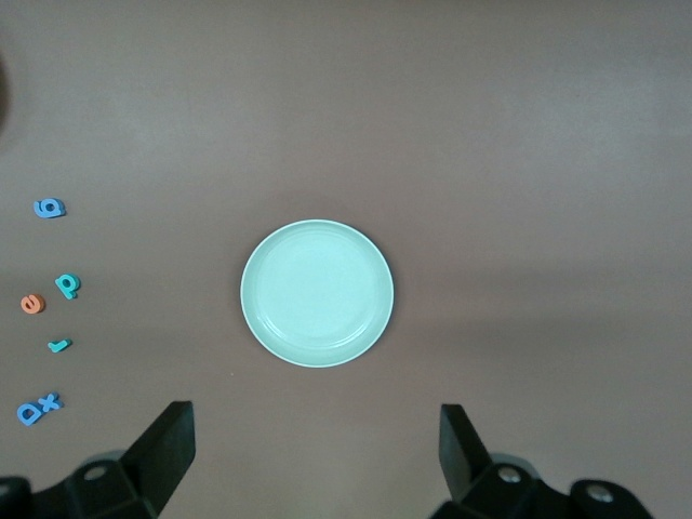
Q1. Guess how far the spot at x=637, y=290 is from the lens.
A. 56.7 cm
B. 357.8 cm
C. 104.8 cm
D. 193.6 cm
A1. A

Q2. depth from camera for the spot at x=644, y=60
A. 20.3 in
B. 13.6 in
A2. A

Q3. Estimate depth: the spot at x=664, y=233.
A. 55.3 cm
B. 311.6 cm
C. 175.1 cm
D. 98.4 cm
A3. A

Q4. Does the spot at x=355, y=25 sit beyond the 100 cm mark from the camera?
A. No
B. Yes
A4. A

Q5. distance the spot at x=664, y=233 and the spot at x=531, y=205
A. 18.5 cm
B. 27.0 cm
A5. A

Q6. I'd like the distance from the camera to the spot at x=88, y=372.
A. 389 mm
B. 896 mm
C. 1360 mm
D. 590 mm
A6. D

